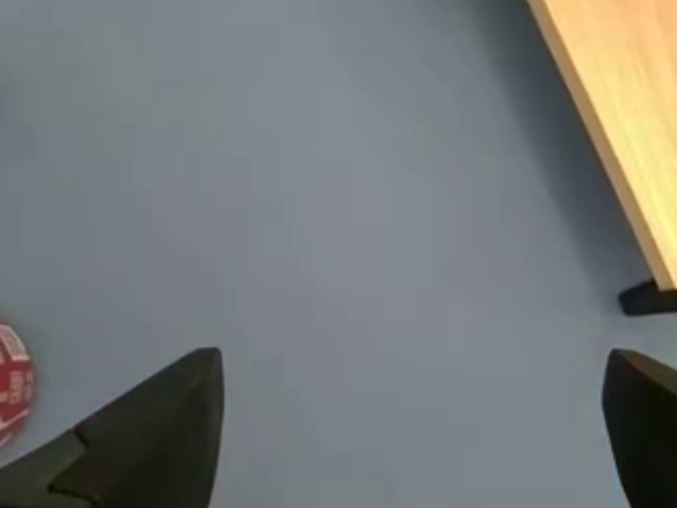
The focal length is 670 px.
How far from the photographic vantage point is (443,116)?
1.057 ft

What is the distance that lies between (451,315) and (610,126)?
10.9 centimetres

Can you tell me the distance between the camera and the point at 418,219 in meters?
0.313

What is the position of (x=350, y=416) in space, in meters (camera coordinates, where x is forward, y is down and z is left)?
(0.296, 0.073, -0.006)

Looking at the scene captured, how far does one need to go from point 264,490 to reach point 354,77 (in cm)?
19.4

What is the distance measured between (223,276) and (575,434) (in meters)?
0.180

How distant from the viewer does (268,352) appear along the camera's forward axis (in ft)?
0.967

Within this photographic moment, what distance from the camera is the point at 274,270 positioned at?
0.986 feet

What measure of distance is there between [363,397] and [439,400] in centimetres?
3.5

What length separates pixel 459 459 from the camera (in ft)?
0.984

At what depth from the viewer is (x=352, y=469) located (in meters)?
0.293

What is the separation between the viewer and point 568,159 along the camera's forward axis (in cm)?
32.8

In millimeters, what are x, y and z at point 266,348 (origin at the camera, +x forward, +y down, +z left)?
(295, 42, 31)

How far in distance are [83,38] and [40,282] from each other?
11.2 cm

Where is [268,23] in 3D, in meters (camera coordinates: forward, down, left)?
(0.317, -0.109, 0.033)

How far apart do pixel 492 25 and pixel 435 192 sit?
0.092 metres

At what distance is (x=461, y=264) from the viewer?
0.313 meters

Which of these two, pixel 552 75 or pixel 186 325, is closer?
pixel 186 325

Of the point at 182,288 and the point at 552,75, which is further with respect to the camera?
the point at 552,75

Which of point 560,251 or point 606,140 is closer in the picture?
point 606,140

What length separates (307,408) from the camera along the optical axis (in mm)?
294
